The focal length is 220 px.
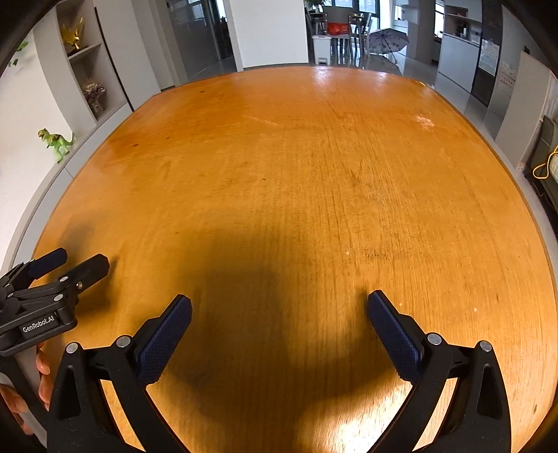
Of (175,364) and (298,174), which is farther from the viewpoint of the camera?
(298,174)

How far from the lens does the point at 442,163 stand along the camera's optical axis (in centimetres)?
16.5

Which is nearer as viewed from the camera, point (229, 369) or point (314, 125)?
point (229, 369)

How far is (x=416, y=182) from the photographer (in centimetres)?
15.3

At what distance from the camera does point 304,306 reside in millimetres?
112

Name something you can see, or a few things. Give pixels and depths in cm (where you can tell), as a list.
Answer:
- green toy dinosaur (57,141)
- orange wooden table (296,167): 17.1 cm

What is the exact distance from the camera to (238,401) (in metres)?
0.086

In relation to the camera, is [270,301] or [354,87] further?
[354,87]

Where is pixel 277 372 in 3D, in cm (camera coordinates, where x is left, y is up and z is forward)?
(0.1, -6.9, 9.4)

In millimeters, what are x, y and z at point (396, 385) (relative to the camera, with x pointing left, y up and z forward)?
(-62, -79, 81)

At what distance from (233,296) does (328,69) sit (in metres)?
0.456

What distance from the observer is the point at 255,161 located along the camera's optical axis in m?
0.181

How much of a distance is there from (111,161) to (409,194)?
14.68 inches

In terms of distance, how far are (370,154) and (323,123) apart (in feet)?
0.224

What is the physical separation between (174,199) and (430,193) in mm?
218

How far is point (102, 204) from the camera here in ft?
0.597

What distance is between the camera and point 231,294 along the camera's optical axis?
12.0 centimetres

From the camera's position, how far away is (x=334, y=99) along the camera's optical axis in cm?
24.3
